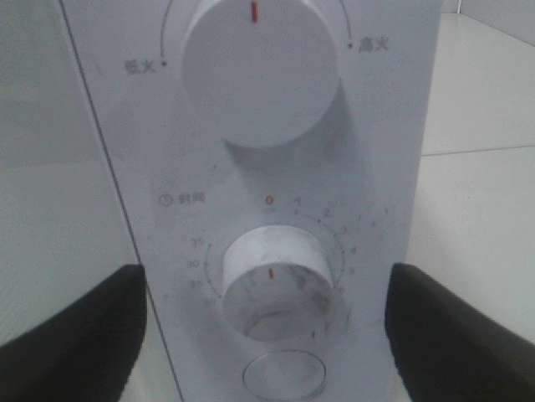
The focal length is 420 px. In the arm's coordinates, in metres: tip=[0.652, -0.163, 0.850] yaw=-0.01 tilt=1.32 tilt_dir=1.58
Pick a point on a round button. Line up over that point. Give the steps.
Round button: at (285, 373)
Going straight down, the gripper lands: below the image
Error right in the image ~ 0.004 m
Error up in the image ~ 0.019 m
Image right, in the arm's axes = (cos(yaw), sin(yaw)) = (cos(-0.01), sin(-0.01)) = (1.000, -0.010)
Image up, in the arm's axes = (-sin(yaw), cos(yaw)) = (0.010, 1.000)
Move = error right * image right + error up * image up = 0.004 * (1.000, -0.010) + 0.019 * (0.010, 1.000) = (0.004, 0.019) m
Goal = tip + move = (0.652, -0.163) + (0.004, 0.019) = (0.656, -0.144) m
Distance to move = sqrt(0.004**2 + 0.019**2) = 0.019 m
Lined up to begin with (within 0.02 m)? 0.019 < 0.02, so yes
